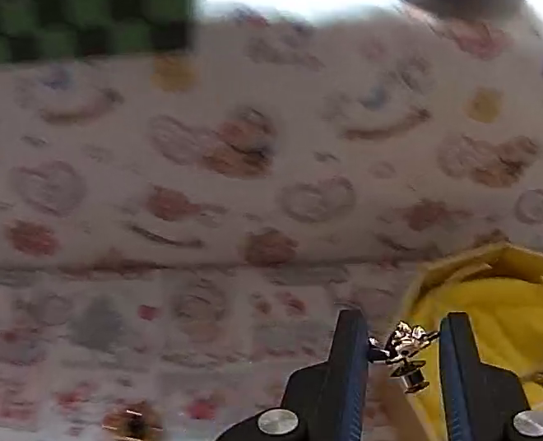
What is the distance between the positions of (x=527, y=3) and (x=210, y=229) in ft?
0.64

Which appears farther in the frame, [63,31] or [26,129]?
[26,129]

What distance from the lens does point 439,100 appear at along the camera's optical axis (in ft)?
0.67

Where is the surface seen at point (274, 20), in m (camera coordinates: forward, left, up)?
(0.178, 0.001, 0.074)

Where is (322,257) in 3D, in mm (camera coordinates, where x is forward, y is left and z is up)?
(276, -27, -20)

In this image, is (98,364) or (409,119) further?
(98,364)

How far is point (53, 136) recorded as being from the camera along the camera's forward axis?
0.20m

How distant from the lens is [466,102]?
0.20m

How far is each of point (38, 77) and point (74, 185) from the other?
58 mm

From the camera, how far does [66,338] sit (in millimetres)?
240

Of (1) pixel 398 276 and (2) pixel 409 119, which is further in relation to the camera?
(1) pixel 398 276

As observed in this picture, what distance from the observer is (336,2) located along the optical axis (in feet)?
0.60

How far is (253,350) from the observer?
0.24 metres

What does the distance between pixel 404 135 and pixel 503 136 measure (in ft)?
0.16

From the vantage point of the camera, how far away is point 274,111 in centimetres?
20.4

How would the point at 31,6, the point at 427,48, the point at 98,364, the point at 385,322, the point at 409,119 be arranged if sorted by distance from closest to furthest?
the point at 31,6 → the point at 427,48 → the point at 409,119 → the point at 98,364 → the point at 385,322

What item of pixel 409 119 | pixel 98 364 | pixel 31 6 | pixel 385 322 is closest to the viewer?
pixel 31 6

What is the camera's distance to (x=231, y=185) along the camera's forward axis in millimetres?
232

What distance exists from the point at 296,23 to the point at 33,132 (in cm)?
12.1

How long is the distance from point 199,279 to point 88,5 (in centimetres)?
16.0

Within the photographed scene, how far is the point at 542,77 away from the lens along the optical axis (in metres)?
0.19

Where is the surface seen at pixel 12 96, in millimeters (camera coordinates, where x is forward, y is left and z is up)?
(188, 111, 48)

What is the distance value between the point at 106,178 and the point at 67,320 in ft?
0.26
